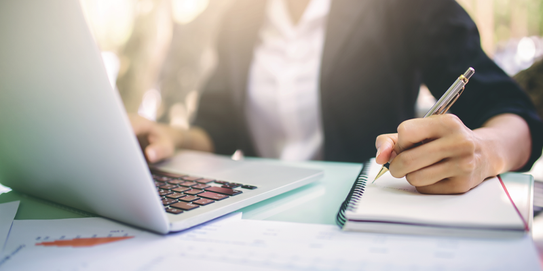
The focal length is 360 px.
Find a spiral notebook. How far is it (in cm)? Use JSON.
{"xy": [429, 209], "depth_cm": 28.0}
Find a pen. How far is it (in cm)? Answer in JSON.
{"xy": [442, 105], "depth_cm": 32.3}
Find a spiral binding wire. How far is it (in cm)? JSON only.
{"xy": [353, 195], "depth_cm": 31.7}
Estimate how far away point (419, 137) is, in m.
0.298
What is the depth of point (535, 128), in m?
0.455
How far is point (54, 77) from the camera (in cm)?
26.7
